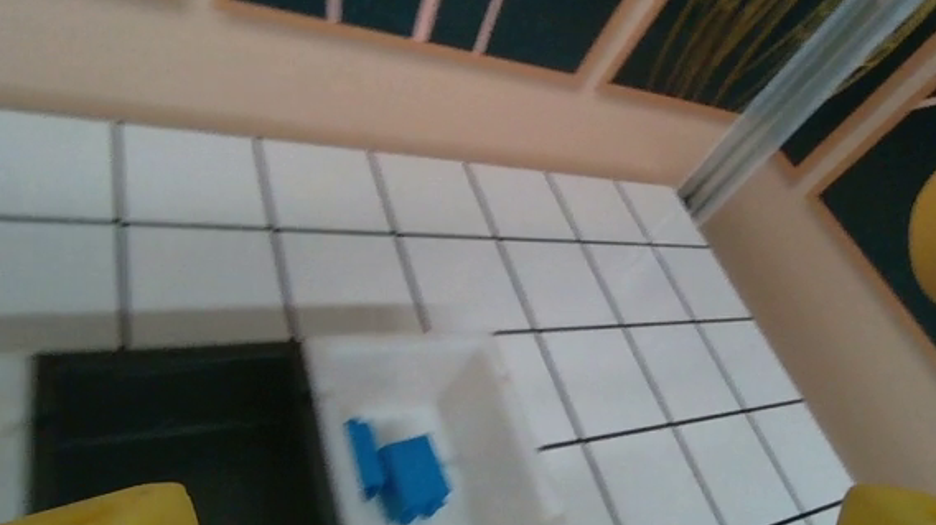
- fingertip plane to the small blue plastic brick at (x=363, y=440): 22.9 centimeters.
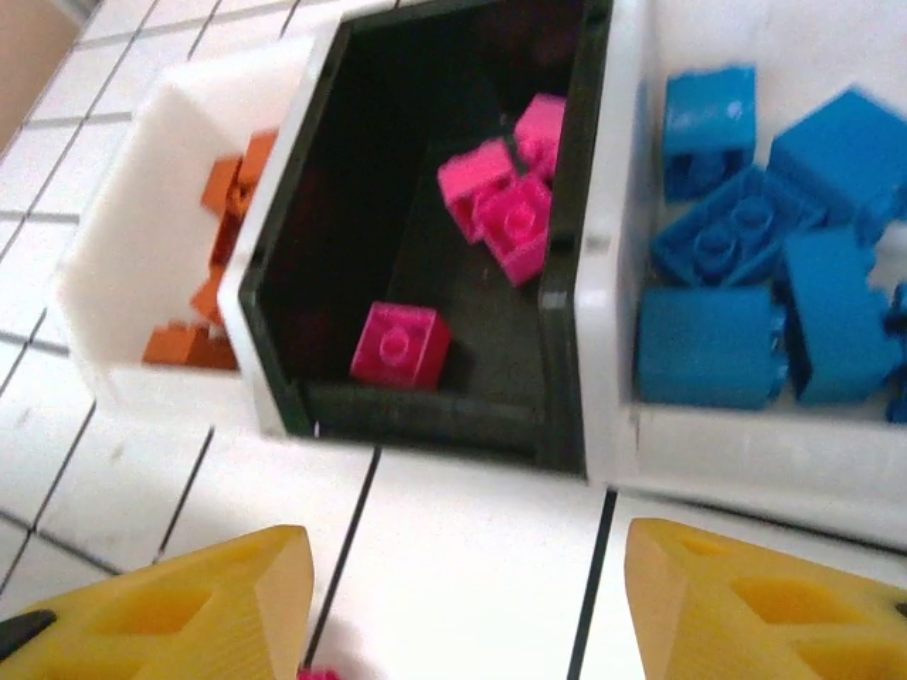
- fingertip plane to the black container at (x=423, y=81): 21.0 centimeters.
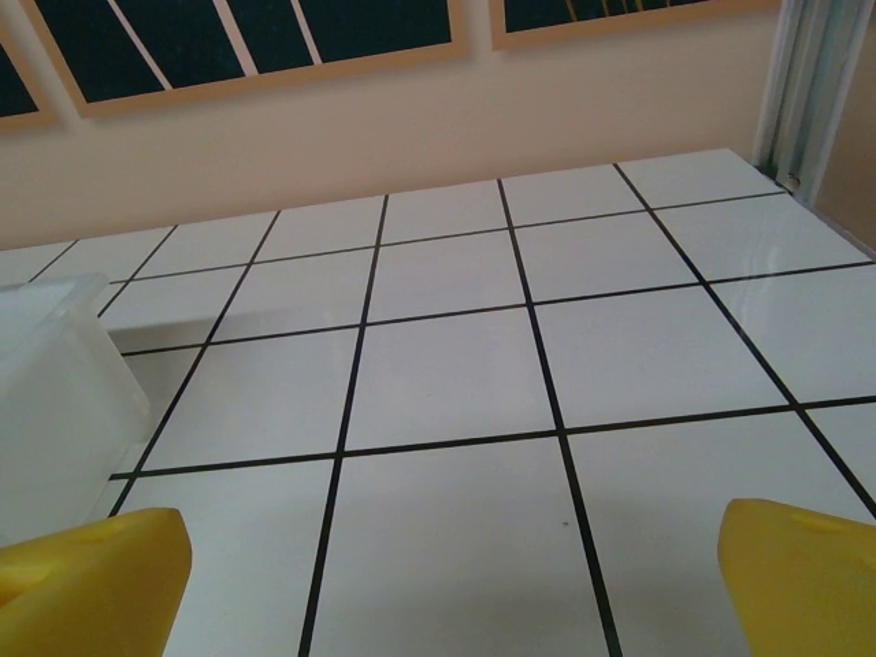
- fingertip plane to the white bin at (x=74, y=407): 12.2 centimeters.
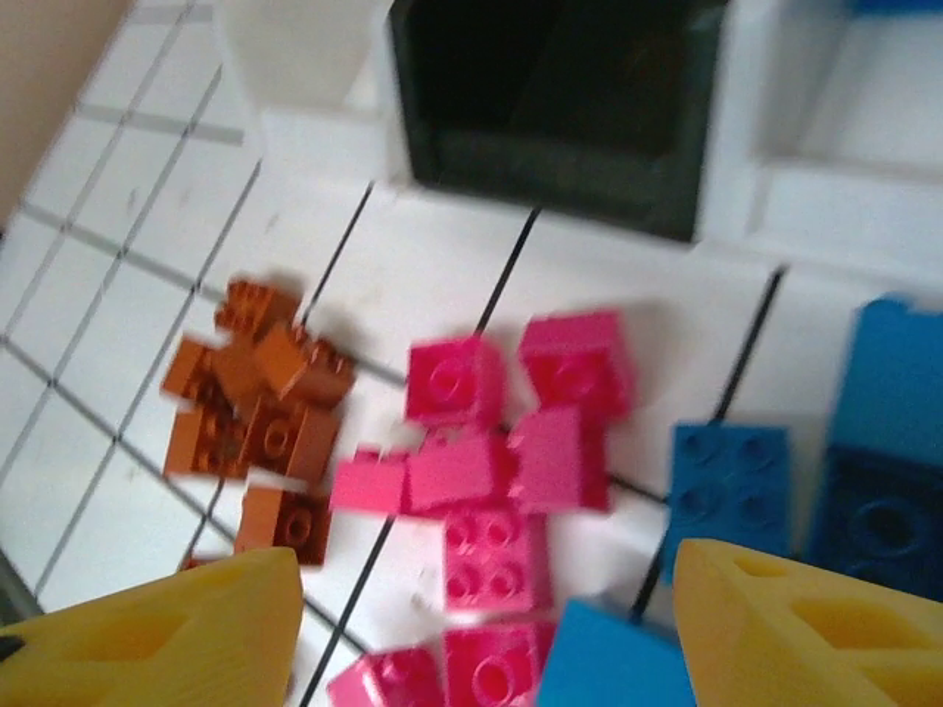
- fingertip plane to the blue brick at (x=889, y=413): 5.3 centimeters.
